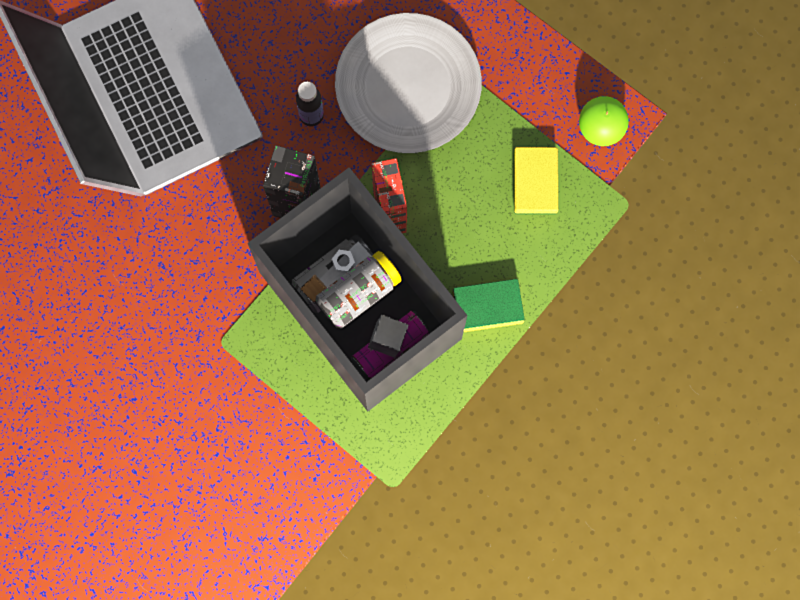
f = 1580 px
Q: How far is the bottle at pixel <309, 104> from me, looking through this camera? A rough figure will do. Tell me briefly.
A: The bottle at pixel <309, 104> is at a depth of 9 feet.
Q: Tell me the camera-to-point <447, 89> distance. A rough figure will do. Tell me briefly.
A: Seen from the camera, point <447, 89> lies at a depth of 9 feet.
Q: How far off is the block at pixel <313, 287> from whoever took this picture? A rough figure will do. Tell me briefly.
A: The block at pixel <313, 287> appears at a camera distance of 8 feet.
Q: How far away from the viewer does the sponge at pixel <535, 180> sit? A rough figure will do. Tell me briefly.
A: The camera is separated from the sponge at pixel <535, 180> by 9 feet.
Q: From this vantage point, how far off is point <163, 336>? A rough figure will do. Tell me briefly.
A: Relative to the camera, point <163, 336> sits at a depth of 9 feet.
